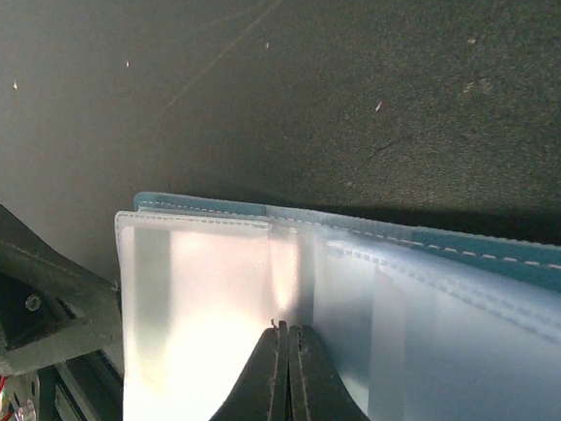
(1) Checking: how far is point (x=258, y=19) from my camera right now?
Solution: Around 10.2 cm.
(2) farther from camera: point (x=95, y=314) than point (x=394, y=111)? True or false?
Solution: true
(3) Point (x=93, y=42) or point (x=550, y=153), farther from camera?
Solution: The farther one is point (x=93, y=42).
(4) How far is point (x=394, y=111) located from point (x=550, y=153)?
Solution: Looks like 2.9 cm.
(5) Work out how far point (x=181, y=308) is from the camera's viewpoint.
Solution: Estimated at 11.4 cm.
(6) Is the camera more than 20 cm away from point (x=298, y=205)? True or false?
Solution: false
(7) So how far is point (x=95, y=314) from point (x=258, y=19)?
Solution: About 10.1 cm apart.
